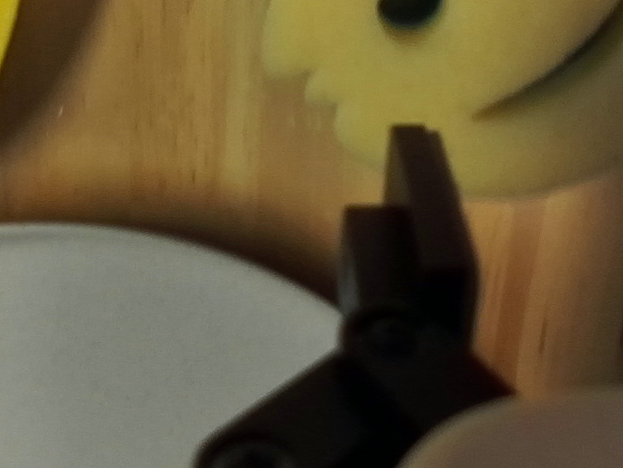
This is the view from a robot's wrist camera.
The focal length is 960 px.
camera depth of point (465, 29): 20.3 centimeters
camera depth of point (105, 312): 27.4 centimeters
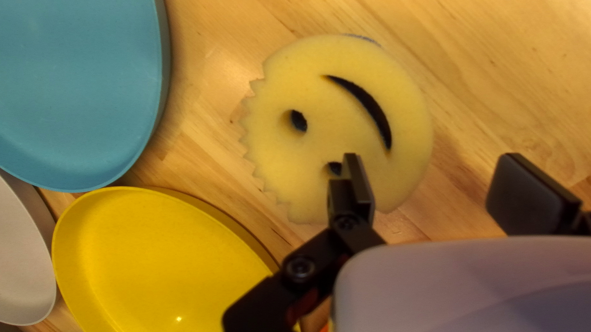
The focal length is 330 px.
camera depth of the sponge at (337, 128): 16.7 centimeters
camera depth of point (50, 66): 24.9 centimeters
